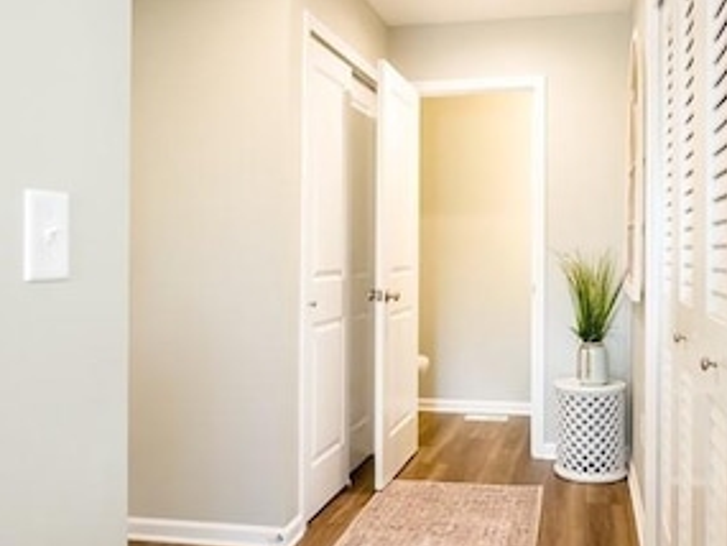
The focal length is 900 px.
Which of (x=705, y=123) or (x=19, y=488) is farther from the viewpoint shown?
(x=705, y=123)

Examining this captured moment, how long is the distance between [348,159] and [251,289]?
109 centimetres

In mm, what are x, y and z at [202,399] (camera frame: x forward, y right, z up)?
(3482, -625, -480)

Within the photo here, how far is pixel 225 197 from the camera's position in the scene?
3.43m

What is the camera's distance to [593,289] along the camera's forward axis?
4734 millimetres

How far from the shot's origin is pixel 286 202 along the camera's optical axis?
11.1 ft

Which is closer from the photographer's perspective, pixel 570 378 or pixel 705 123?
pixel 705 123

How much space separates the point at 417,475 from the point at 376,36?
2.29 metres

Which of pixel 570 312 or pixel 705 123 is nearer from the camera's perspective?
pixel 705 123

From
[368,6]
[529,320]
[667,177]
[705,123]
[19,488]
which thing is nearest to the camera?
[19,488]

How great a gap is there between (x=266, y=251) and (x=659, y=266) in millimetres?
1412

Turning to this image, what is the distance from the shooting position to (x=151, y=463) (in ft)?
11.6

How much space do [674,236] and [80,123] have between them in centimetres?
202

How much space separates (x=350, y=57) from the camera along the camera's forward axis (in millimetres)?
4220

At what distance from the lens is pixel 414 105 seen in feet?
15.6

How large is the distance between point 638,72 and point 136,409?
2.47 m

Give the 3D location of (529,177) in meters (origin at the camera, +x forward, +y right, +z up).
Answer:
(6.10, 1.10, 0.65)

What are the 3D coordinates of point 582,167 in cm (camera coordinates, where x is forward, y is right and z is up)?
(494, 118, 58)

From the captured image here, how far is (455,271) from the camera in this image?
6.18m

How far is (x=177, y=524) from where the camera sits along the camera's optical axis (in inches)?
139

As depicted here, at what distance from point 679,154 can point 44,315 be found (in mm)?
1996

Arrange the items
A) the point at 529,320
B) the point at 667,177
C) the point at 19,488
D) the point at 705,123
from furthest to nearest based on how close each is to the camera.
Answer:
1. the point at 529,320
2. the point at 667,177
3. the point at 705,123
4. the point at 19,488

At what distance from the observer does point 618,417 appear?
14.7ft
